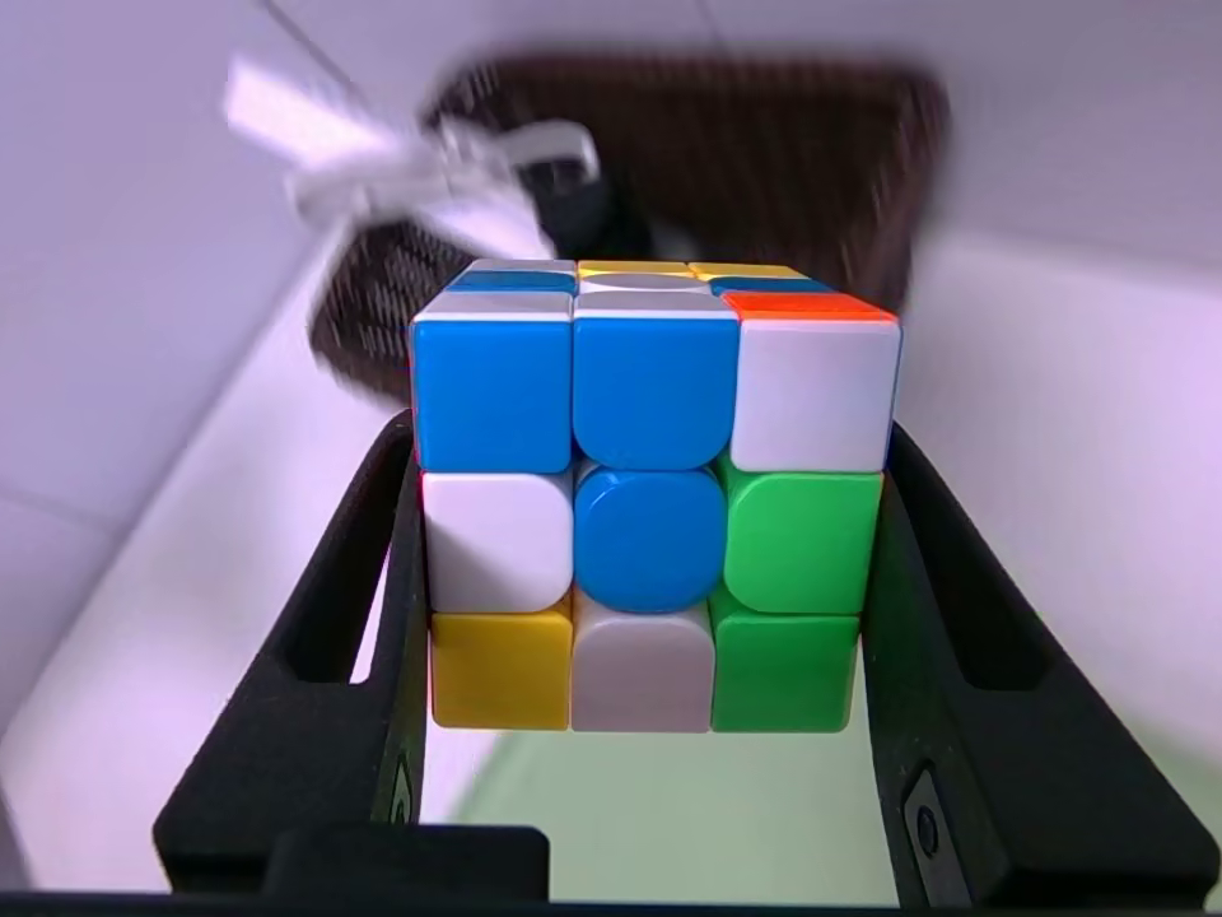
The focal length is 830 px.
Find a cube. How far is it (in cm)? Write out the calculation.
Position in the image: (651, 497)
Edges: (574, 538), (723, 543)
Span in the image = sqrt((723 - 574)**2 + (543 - 538)**2) = 149 px
Actual span ~ 2.1 cm
Distance from the camera = focal length * actual span / span in the image = 830 * 2.1 / 149 = 11.7 cm
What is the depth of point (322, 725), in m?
0.08
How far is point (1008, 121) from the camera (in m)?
0.32
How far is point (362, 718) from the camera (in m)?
0.08
